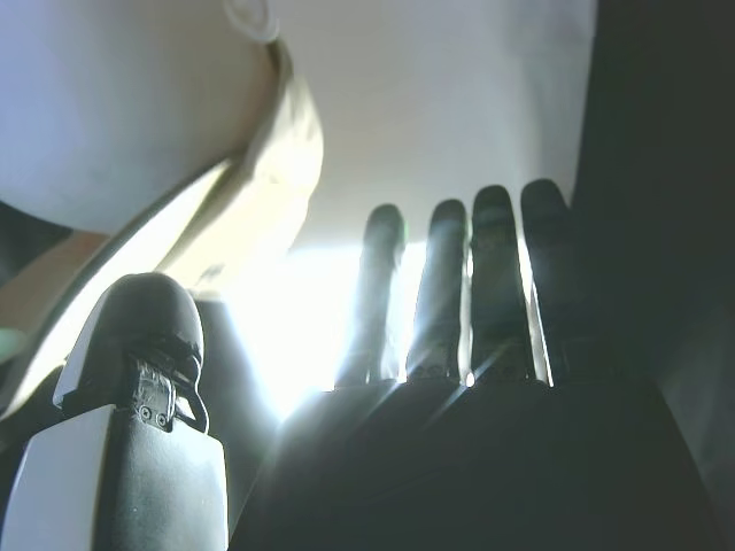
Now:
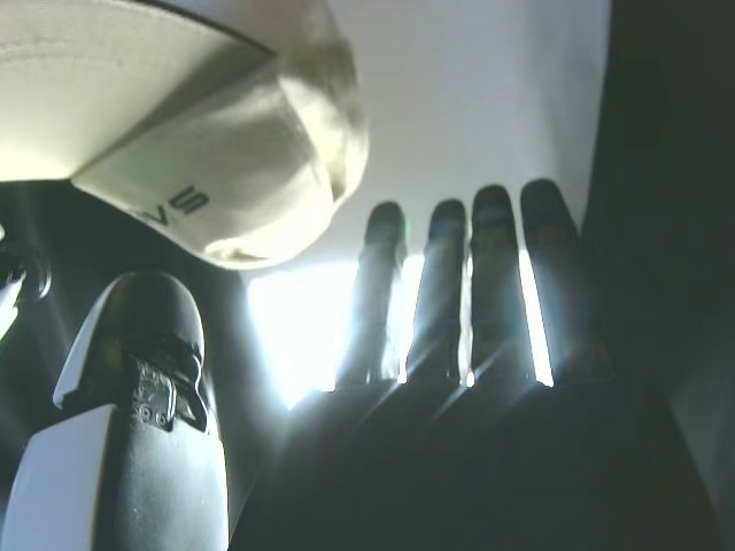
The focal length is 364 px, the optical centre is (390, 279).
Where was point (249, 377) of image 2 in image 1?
[230, 369]
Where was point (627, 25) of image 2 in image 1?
out of view
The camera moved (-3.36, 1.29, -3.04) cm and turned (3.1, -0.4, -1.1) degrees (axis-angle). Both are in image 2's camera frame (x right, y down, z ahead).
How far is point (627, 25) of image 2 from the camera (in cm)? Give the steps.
Match in image 1: out of view, so can't triangulate
Depth by eye ≈ 45.0 cm
